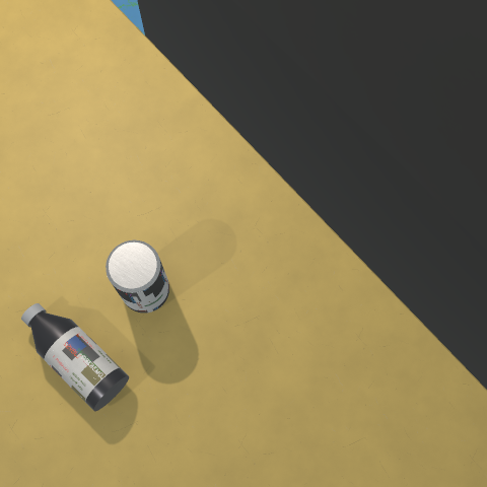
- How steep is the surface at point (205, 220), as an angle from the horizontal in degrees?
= 0
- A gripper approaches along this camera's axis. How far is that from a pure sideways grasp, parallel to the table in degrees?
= 72
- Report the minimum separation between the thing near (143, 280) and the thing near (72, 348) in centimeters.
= 6
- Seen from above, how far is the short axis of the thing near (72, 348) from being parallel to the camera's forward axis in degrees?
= 43
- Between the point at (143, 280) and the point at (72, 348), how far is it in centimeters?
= 13
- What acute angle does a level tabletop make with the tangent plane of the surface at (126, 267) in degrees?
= 0
